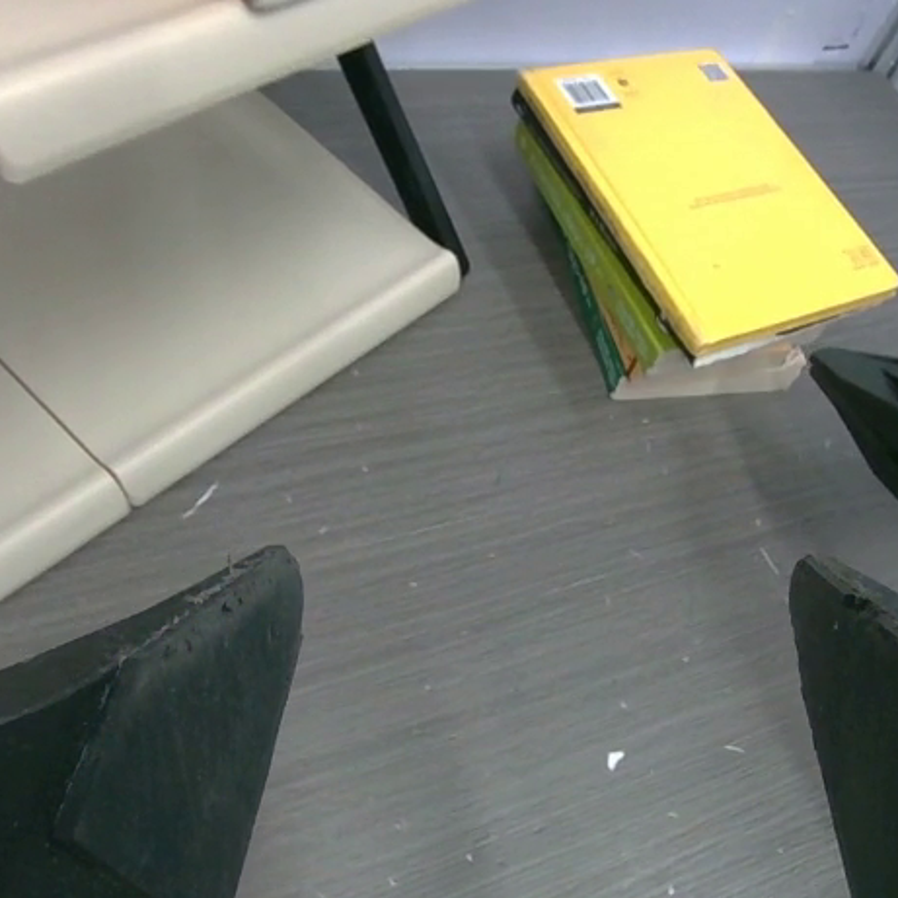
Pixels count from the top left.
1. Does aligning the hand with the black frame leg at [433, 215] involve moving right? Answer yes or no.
no
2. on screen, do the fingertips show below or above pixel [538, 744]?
above
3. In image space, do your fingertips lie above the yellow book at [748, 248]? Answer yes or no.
no
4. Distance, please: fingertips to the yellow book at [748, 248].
369 mm
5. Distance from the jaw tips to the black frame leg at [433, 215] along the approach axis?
356 mm
